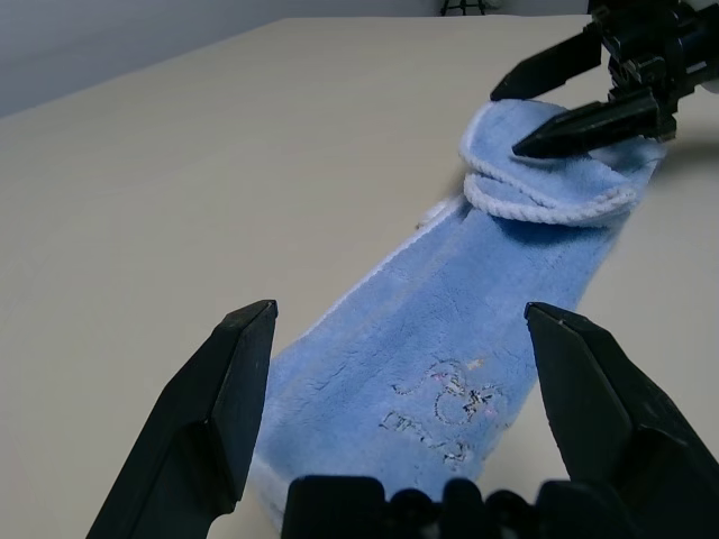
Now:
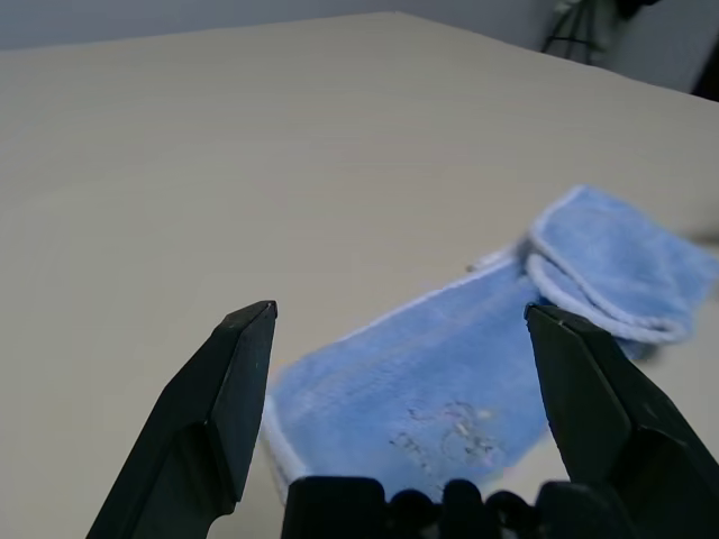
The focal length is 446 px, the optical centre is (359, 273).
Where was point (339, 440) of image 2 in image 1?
[322, 439]
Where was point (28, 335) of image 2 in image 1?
out of view
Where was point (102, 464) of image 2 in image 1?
out of view
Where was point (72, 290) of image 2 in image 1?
out of view
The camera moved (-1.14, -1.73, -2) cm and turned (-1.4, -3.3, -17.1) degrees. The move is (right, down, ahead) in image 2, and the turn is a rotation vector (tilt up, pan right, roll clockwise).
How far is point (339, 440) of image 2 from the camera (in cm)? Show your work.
Same point in image 1: (322, 439)
Lens distortion: small
With the camera's turn undone = (322, 439) rotated by (1.4, 3.3, 17.1) degrees = (303, 412)
Disparity in x = 303 − 339 = -36 px
Pixels from centre = 303 − 359 = -56 px
Depth = (focal length × move right − pixels from centre × move ahead) ÷ disparity = (446 × (-1.14) − (-56) × (-2)) ÷ (-36) = (-508.44 − 112) ÷ (-36) = -620.44 ÷ (-36) = 17.2 cm
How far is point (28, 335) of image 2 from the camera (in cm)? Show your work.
Same point in image 1: out of view, so can't triangulate
Depth by eye ≈ 22.1 cm
